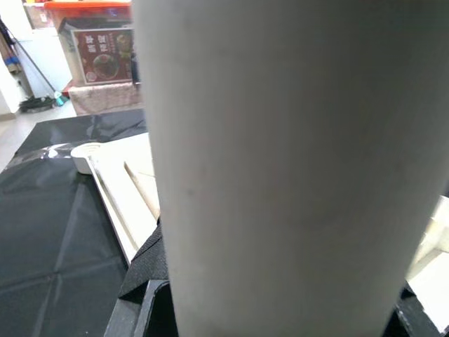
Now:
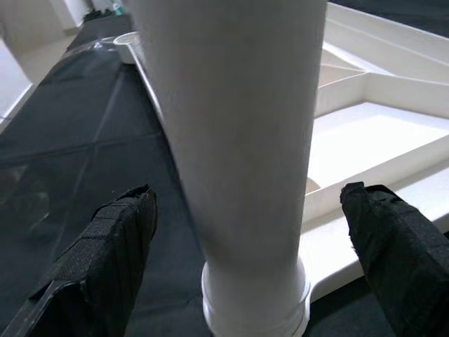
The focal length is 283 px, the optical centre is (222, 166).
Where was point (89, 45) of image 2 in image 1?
[42, 152]
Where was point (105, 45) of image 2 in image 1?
[60, 153]
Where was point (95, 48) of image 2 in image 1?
[49, 155]
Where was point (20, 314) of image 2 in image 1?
on the gripper
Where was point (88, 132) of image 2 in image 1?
[48, 256]
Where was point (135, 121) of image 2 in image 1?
[101, 241]
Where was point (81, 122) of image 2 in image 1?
[38, 244]
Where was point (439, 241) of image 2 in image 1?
on the gripper
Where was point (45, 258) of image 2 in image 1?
out of view
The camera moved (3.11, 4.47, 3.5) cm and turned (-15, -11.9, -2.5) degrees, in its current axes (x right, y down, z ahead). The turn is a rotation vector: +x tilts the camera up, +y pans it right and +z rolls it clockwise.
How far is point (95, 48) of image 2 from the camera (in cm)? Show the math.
In image 1: (49, 155)
Lens distortion: small
Corrected for the turn = (49, 155) rotated by (15, 11.9, 2.5) degrees = (118, 77)
Parallax in y = 77 − 48 = 29 px
Pixels from centre = 77 − 166 = -89 px
Depth = (focal length × move down − pixels from centre × move ahead) / parallax = (283 × 4.47 − (-89) × 3.5) / 29 = (1265.01 − (-311.5)) / 29 = 1576.51 / 29 = 54.4 cm
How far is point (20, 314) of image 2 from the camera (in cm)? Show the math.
In image 1: it moves with the camera, so can't triangulate
Estimated depth ≈ 5.3 cm
